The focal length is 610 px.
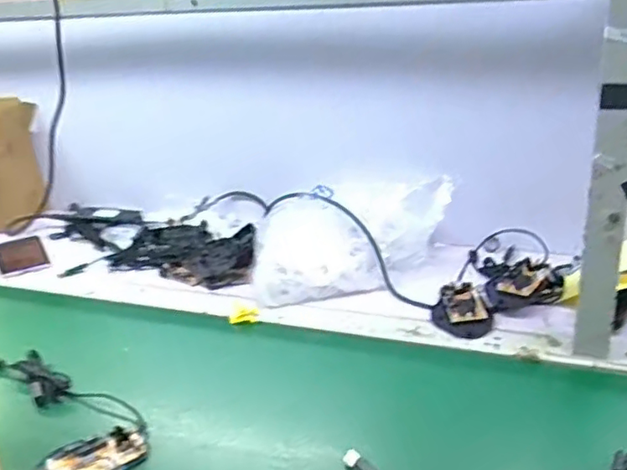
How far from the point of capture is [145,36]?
40.31 inches

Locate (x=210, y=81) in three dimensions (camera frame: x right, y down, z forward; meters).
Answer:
(-0.170, -0.256, 1.032)

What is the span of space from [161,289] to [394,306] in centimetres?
33.6

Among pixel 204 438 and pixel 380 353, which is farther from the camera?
pixel 380 353

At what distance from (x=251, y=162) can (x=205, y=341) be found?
38.0 cm

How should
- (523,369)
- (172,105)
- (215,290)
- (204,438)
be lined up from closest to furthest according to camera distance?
(204,438) < (523,369) < (215,290) < (172,105)

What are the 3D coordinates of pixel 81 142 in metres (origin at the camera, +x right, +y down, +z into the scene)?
(-0.430, -0.171, 1.165)

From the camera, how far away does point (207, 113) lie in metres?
1.051

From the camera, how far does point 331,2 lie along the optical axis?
90.3 centimetres

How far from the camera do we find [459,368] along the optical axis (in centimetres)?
70.5

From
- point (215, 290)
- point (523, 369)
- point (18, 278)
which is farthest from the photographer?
point (18, 278)

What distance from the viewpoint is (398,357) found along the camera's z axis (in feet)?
2.362

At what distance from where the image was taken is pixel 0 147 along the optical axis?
1.096 meters

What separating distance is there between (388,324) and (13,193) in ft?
2.439

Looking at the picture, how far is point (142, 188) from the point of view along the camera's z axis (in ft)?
3.710

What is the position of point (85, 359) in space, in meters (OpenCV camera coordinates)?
(-0.279, 0.154, 0.771)

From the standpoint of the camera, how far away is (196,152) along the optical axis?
1.075 meters

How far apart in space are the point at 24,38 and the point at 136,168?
392mm

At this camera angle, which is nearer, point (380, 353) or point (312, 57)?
point (380, 353)

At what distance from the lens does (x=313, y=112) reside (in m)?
0.986

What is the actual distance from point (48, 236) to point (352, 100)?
1.953 feet

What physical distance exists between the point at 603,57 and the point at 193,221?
70.9cm

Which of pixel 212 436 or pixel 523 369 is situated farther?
pixel 523 369
